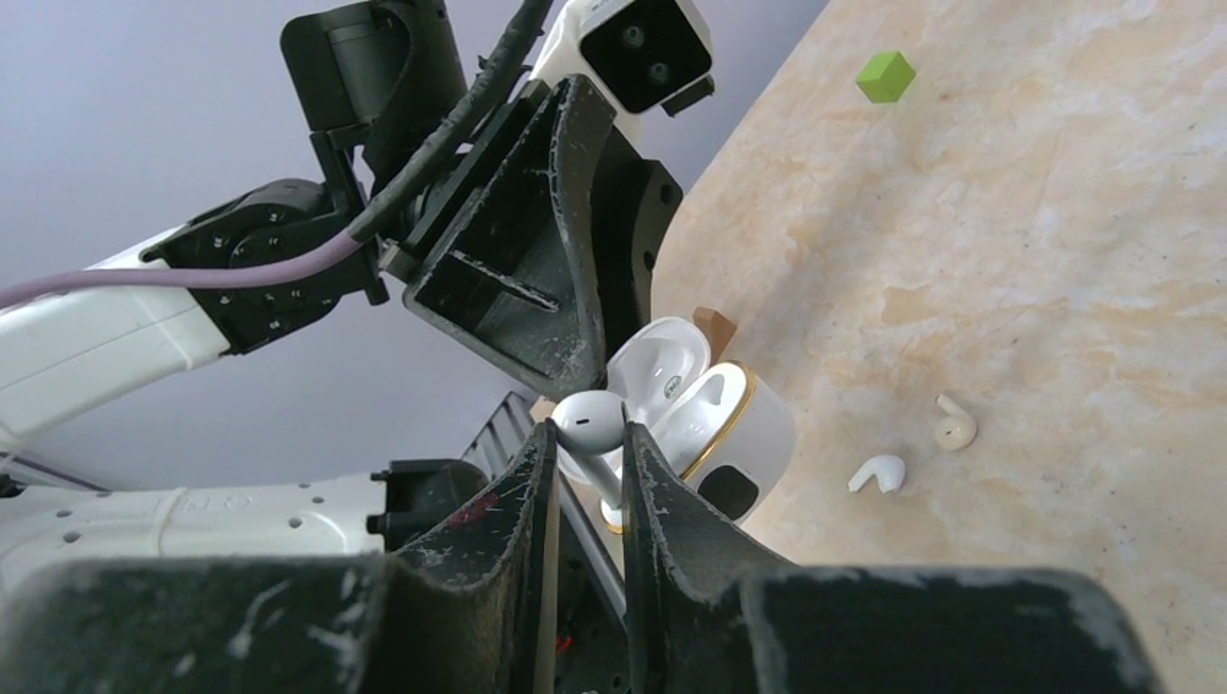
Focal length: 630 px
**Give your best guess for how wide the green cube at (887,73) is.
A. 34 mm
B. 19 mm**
A.

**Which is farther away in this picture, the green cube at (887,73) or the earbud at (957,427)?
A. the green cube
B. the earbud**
A.

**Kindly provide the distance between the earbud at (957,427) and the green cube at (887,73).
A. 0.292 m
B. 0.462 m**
A.

